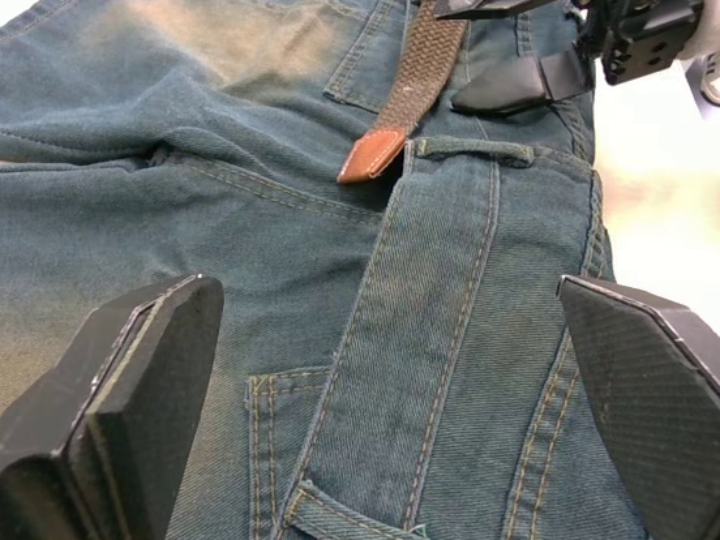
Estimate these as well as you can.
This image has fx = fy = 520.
The vector from the surface at (317, 142) to the surface at (403, 170) has a length of 6.5 cm.
The surface at (197, 163) and the surface at (438, 69) sit about 15.4 cm from each other.
In this photo, of the surface at (394, 339) and the surface at (438, 69), the more distant one is the surface at (438, 69).
The scene depth at the surface at (403, 170) is 24.8 cm.
In this image, the depth of the surface at (183, 463) is roughly 7.9 cm.
The distance between the lens and the surface at (195, 508) is 18.7 cm.
The camera is separated from the surface at (317, 142) by 28.9 cm.
